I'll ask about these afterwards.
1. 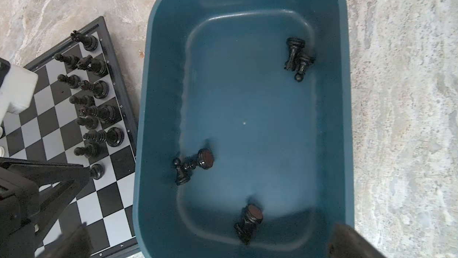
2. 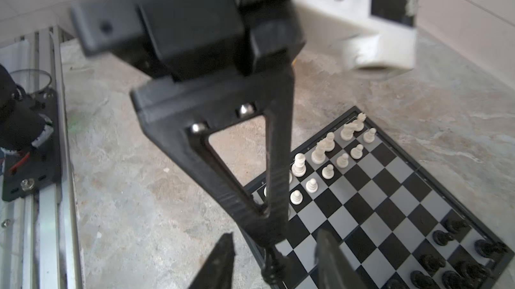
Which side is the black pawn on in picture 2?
Right
